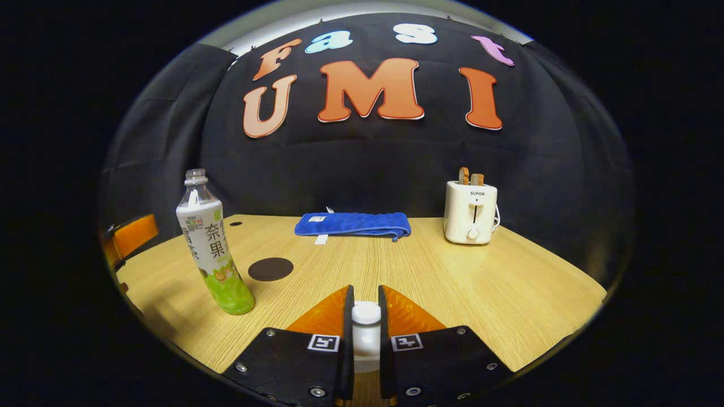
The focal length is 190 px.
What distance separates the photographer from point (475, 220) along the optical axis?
14.80 inches

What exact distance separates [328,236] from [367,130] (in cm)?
41.7

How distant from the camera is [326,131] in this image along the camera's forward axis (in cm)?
59.1

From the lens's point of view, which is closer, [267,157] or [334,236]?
[334,236]

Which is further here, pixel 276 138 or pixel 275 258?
pixel 276 138

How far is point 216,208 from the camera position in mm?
125

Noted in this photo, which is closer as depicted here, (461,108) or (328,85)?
(461,108)

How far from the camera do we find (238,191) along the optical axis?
0.696m

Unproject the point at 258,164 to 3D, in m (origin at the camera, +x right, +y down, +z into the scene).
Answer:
(-0.439, -0.212, 0.653)

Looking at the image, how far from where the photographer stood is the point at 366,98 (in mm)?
529

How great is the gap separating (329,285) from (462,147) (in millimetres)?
618

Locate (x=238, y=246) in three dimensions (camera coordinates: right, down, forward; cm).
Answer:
(-33.0, 11.4, 39.2)

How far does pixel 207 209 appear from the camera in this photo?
113 millimetres

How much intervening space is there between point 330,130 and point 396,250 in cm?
50.6

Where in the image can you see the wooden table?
(452, 282)

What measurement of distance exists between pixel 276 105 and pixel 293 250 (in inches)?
24.61

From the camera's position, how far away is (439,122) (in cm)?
51.7

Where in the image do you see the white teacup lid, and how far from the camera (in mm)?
(366, 312), 105 mm

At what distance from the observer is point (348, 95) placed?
532 mm
